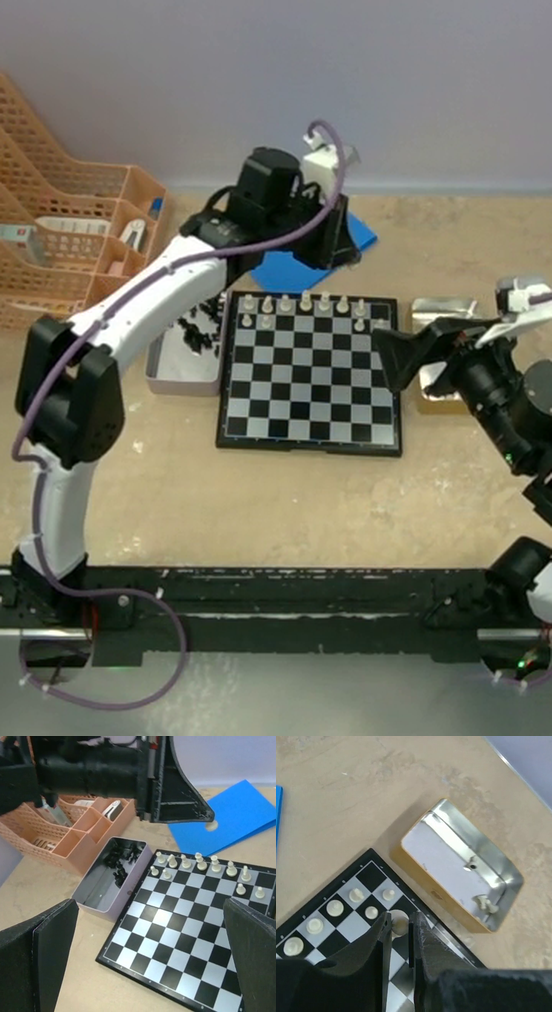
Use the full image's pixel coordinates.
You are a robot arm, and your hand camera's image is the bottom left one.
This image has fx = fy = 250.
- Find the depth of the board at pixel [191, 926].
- Estimated at 447mm.
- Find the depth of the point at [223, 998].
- Estimated at 362mm.
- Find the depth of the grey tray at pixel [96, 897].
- Estimated at 598mm.
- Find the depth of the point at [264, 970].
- Estimated at 93mm.
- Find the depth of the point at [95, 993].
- Estimated at 464mm.
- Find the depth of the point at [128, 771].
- Estimated at 270mm.
